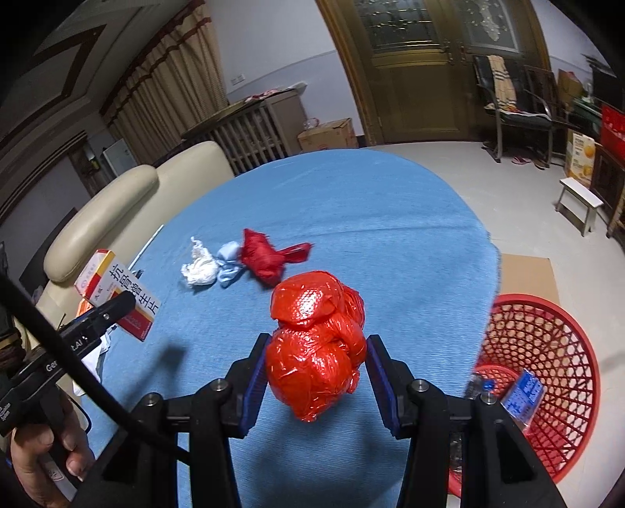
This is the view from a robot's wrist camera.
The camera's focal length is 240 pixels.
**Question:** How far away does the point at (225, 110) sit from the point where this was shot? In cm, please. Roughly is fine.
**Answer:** ~171 centimeters

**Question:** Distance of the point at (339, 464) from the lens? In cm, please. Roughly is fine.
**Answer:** ~14 centimeters

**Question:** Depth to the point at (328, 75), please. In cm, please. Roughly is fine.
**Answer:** ~179 centimeters

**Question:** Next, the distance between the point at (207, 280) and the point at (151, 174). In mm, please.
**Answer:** ~641 millimeters

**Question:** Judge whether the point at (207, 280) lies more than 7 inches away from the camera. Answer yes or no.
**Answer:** Yes

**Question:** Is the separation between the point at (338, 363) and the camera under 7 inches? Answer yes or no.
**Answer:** Yes

